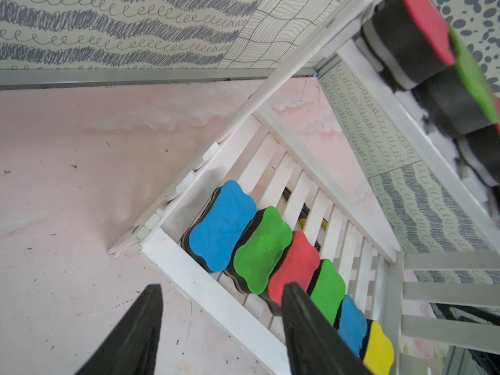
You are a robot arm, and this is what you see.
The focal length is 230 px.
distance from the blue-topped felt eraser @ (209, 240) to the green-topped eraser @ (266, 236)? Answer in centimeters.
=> approximately 5.6 centimetres
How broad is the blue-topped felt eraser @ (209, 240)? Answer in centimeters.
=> approximately 3.7 centimetres
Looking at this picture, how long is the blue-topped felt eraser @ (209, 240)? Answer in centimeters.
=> approximately 6.8 centimetres
